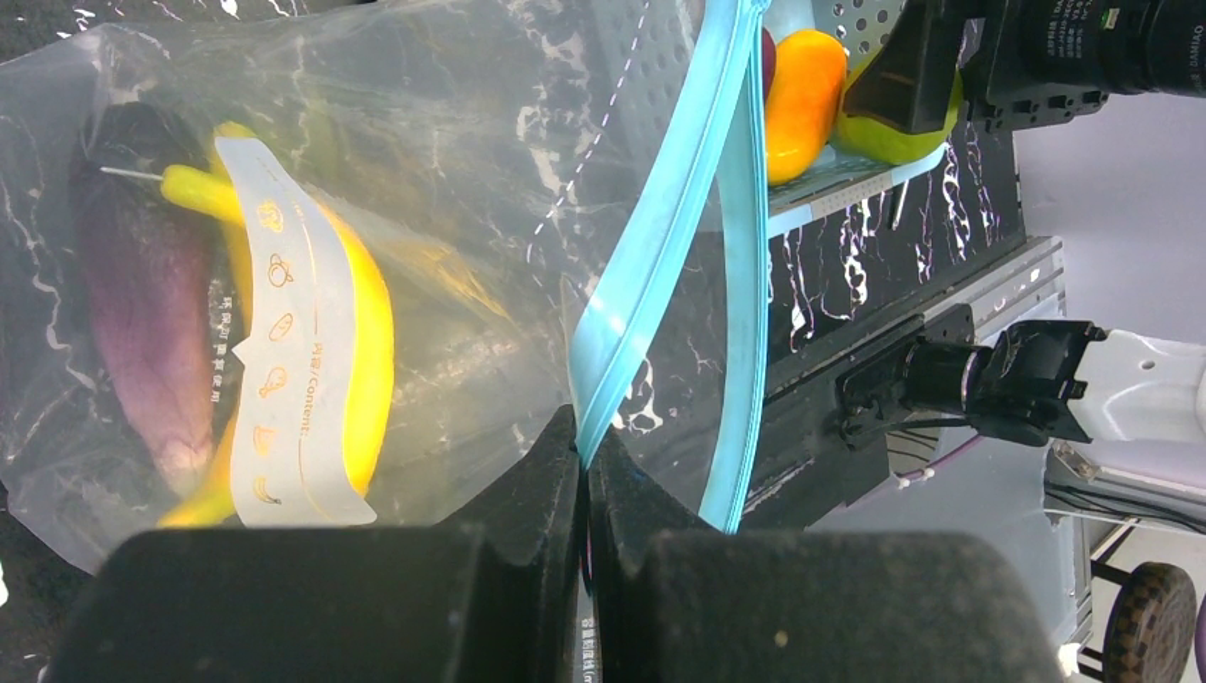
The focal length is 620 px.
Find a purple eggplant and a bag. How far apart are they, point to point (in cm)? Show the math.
Purple eggplant: at (144, 252), depth ≈ 25.9 cm
Bag: at (379, 145), depth ≈ 30.7 cm
Gap across the image ≈ 10.4 cm
Depth gap = 30.7 − 25.9 = 4.8 cm
Total distance = √(gap across the image² + depth gap²) = √(10.4² + 4.8²) = 11.5 cm
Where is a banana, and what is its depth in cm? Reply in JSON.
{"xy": [189, 195], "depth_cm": 25.9}
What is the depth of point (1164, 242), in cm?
60.9
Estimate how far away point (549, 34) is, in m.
0.348
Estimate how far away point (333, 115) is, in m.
0.295
